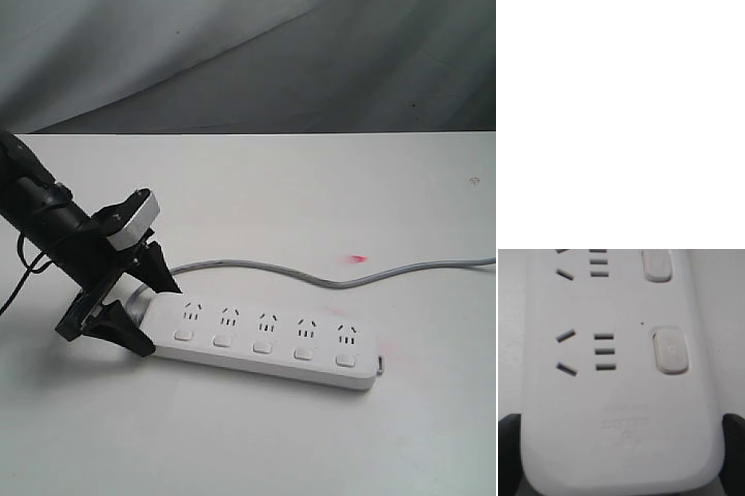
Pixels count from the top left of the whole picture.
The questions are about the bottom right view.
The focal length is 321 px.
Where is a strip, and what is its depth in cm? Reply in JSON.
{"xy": [616, 386], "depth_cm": 11.9}
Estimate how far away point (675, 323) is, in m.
0.132
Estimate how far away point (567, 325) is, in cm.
12.6
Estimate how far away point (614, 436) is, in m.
0.113
